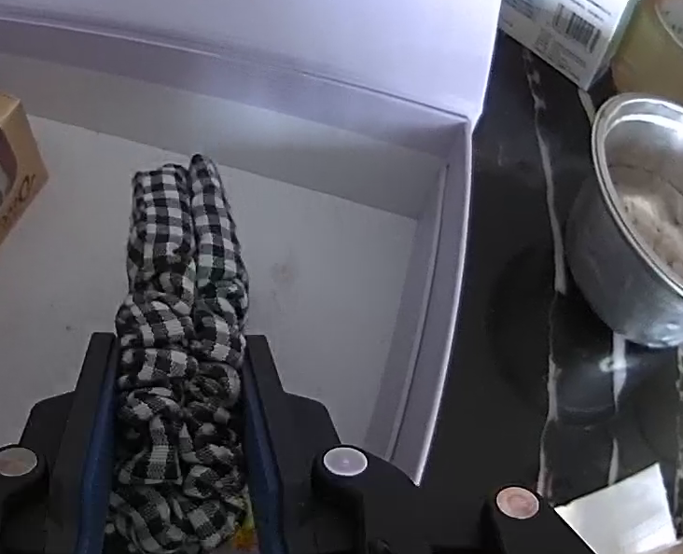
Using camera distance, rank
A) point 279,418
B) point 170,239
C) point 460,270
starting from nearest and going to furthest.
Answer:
point 279,418 < point 170,239 < point 460,270

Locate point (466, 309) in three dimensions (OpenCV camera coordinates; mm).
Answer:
(47, 12, 211)

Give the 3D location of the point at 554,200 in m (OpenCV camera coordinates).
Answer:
(0.097, -0.030, 0.244)

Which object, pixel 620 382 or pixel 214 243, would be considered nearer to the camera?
pixel 214 243

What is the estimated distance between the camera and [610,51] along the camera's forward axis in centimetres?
27.5

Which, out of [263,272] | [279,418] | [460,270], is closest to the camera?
[279,418]

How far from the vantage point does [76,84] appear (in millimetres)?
196

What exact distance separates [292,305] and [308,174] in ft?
0.166

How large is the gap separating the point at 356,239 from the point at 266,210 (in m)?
0.035

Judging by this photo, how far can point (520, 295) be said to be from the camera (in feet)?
0.712

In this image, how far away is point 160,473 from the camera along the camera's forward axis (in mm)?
95

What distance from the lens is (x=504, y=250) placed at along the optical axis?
0.743 feet

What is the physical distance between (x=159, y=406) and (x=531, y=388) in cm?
14.5

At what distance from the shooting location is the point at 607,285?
194mm

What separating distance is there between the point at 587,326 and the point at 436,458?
0.082m

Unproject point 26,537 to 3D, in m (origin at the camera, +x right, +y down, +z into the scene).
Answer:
(-0.038, 0.036, 0.062)

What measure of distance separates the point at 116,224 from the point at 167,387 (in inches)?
4.60

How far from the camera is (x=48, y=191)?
200mm

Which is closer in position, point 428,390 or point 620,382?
point 428,390

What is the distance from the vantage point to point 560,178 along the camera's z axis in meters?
0.252

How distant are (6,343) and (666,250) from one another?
0.269 metres

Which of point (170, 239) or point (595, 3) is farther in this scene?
point (595, 3)

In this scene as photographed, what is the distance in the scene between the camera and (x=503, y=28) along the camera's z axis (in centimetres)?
30.1
